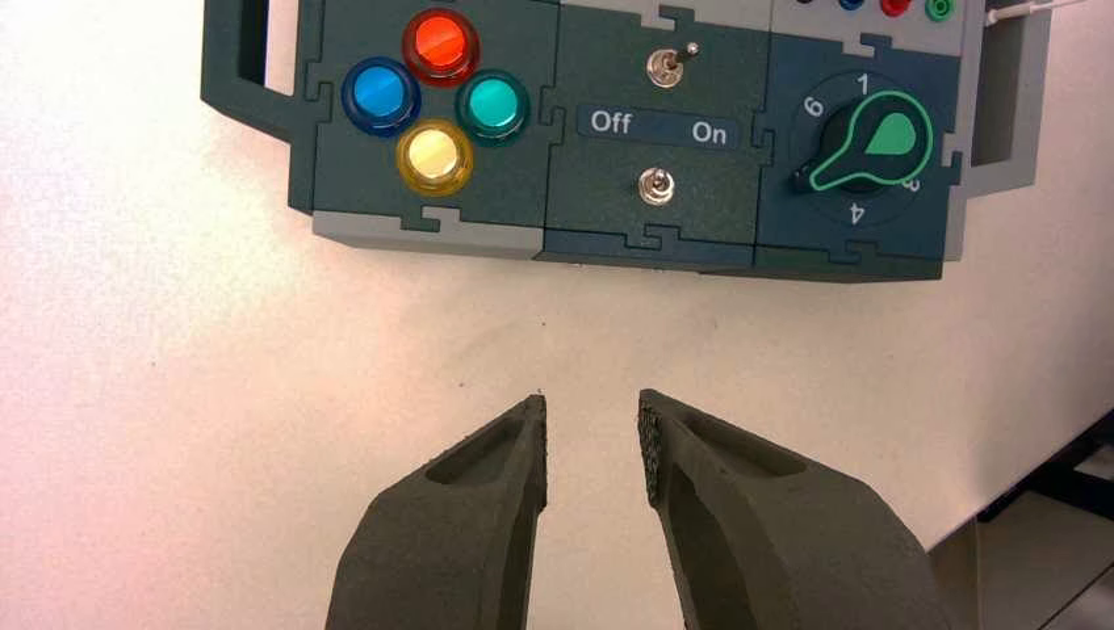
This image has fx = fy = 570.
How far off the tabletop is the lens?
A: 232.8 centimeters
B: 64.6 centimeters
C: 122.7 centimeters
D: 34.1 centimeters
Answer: D
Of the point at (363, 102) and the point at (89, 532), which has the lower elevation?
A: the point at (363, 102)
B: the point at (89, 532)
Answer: B
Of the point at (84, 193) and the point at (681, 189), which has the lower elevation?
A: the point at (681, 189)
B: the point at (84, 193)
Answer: B
